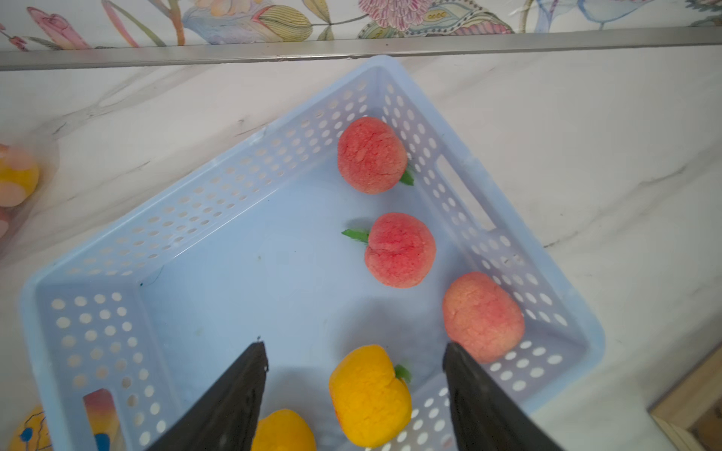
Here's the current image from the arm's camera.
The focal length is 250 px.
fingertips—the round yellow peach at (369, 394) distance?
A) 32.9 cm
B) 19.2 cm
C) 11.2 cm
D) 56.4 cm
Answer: C)
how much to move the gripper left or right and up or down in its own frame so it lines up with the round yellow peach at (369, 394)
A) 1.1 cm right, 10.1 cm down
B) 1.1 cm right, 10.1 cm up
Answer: A)
